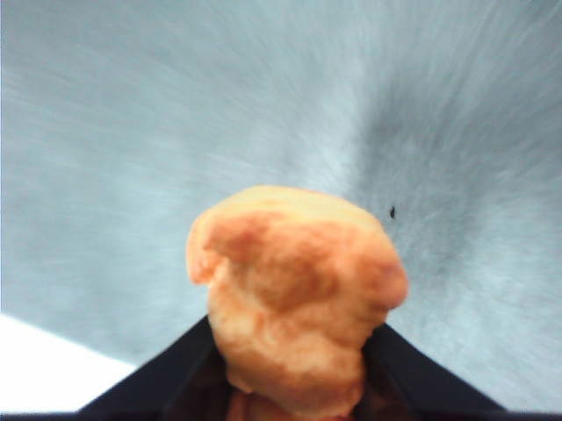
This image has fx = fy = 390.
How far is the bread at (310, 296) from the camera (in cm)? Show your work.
Real span ≈ 4.2 cm
Endpoints: (214, 333), (400, 262)
Apparent span = √((400 − 214)² + (333 − 262)²) = 199 px
Distance from the camera = focal length × real span ÷ apparent span = 390 × 4.2 ÷ 199 = 8.2 cm
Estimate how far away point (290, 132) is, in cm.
19.6
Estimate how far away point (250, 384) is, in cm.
7.9
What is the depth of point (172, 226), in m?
0.224
